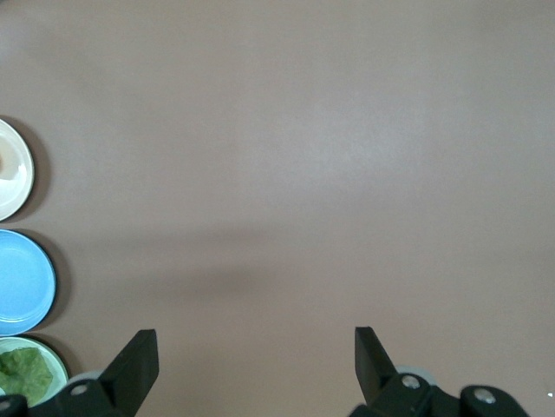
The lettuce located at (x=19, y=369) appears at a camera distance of 24.6 inches.
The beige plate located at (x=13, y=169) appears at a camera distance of 23.8 inches.
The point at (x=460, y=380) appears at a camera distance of 24.7 inches.
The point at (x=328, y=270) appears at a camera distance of 24.2 inches.
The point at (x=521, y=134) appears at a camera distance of 23.0 inches.
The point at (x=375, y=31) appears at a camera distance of 22.7 inches.
